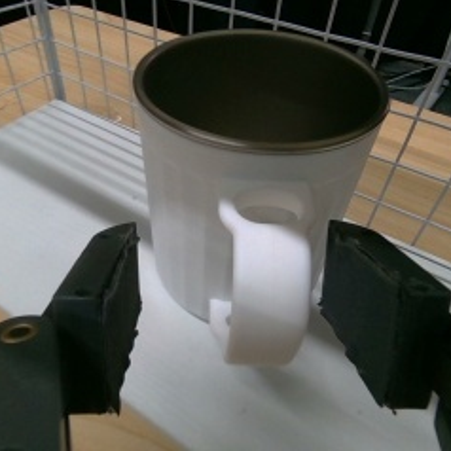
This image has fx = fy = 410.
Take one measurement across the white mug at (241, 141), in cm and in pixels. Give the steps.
Real size ≈ 12.8 cm
Edge pixels: (181, 306), (282, 32)
Size in pixels = √((282 - 181)² + (306 - 32)²) = 292 px
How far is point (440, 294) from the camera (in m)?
0.068
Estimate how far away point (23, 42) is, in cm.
45.1
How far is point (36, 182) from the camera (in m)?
0.257
